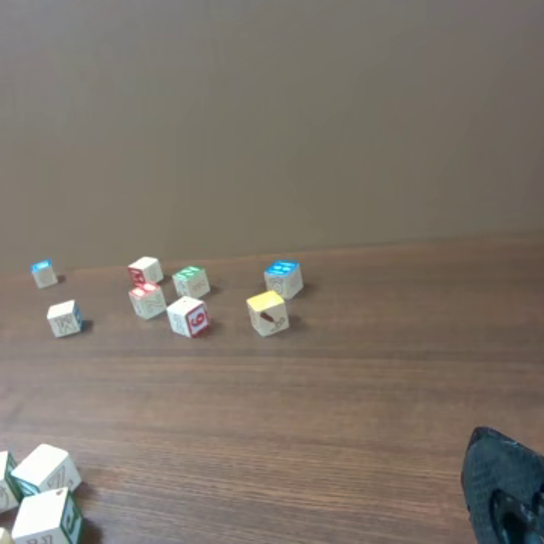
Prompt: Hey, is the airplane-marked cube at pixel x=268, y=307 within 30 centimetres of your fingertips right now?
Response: No.

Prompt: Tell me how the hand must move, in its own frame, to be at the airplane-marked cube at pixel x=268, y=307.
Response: Right by 3.5 centimetres, down by 15.4 centimetres and forward by 33.8 centimetres.

